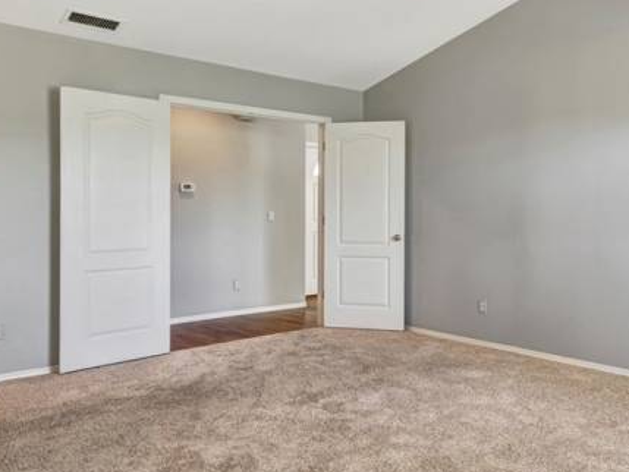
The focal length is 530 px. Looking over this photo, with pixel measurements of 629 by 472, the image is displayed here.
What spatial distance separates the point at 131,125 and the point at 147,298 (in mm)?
1420

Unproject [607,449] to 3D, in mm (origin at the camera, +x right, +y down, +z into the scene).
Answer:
(1503, 1092, 2491)

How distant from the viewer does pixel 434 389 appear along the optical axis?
358 cm

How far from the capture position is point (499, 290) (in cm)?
469

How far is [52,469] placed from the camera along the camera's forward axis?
8.47 ft

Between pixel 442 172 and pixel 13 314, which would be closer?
pixel 13 314

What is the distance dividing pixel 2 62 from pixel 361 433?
3.60 meters

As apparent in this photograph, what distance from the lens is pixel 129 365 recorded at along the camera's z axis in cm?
444

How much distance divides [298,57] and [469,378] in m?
3.33

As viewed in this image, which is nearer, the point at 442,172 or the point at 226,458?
the point at 226,458

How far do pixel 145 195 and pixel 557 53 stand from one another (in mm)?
3597

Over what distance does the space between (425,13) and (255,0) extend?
147cm

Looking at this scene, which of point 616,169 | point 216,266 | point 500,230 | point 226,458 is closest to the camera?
point 226,458

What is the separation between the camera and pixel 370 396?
3.47 meters

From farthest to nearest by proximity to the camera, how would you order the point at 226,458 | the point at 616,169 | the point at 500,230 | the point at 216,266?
the point at 216,266 → the point at 500,230 → the point at 616,169 → the point at 226,458

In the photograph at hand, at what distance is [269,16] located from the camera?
4434 millimetres

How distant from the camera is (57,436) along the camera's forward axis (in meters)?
3.00

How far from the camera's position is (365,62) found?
17.9 ft

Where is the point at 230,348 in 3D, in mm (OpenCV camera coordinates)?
(-747, 1049, 5003)

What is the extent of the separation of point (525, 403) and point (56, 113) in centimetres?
399

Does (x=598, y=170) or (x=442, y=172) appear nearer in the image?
(x=598, y=170)

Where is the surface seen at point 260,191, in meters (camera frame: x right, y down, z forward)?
(-0.66, -0.56, 7.13)

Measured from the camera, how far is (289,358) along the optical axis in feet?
14.9
